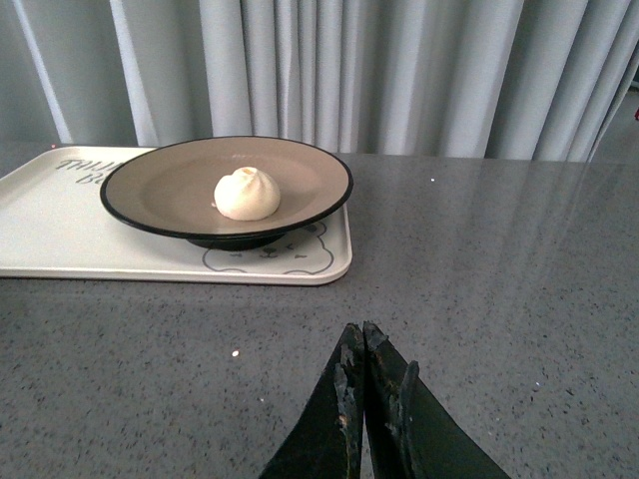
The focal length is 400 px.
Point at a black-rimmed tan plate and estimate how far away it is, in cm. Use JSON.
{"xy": [161, 191], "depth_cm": 39.4}
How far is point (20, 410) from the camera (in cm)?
22.1
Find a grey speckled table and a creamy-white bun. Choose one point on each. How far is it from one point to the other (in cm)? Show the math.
Grey speckled table: at (499, 259), depth ≈ 36.5 cm
Creamy-white bun: at (248, 195), depth ≈ 35.2 cm
Gap across the image ≈ 23.6 cm
Depth gap = 36.5 - 35.2 = 1.3 cm
Straight-line distance = √(gap across the image² + depth gap²) = √(23.6² + 1.3²) = 23.6 cm
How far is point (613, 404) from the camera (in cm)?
23.4
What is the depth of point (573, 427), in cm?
22.0
